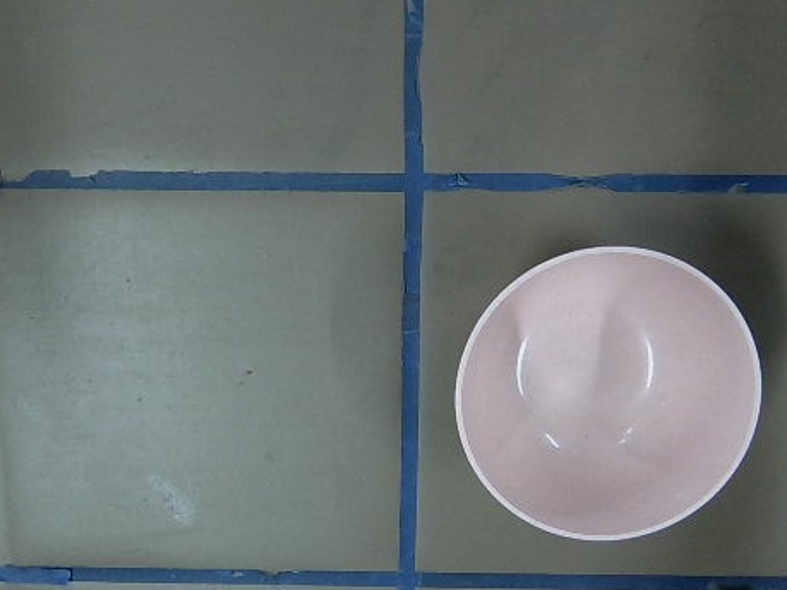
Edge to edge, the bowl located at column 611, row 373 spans 149 millimeters.
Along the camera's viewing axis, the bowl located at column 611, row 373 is 452 millimeters out.
